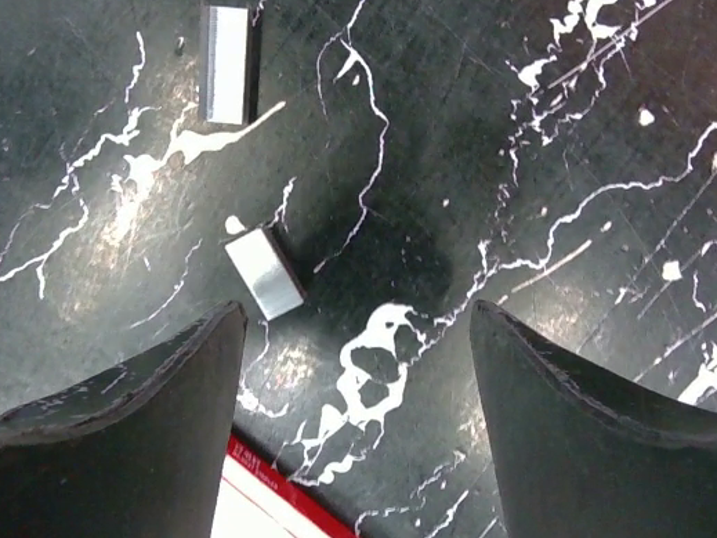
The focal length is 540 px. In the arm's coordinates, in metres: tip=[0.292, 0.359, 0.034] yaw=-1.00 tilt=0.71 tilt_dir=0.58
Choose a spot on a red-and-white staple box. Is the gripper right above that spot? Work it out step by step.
Red-and-white staple box: pixel (271, 519)
Where the gripper would land: (360, 300)
Error right in the picture ~ -0.029 m
Error up in the picture ~ -0.071 m
Picture right, in the arm's axes = (cos(yaw), sin(yaw)) = (cos(-1.00), sin(-1.00)) = (0.540, -0.841)
Picture up, in the arm's axes = (-sin(yaw), cos(yaw)) = (0.841, 0.540)
Move = error right * picture right + error up * picture up = -0.029 * (0.540, -0.841) + (-0.071) * (0.841, 0.540) = (-0.075, -0.014) m
Goal = tip + move = (0.292, 0.359) + (-0.075, -0.014) = (0.217, 0.345) m
Distance to move = sqrt((-0.075)**2 + (-0.014)**2) = 0.076 m
Lined up (within 0.02 m)? 0.076 >= 0.02, so no
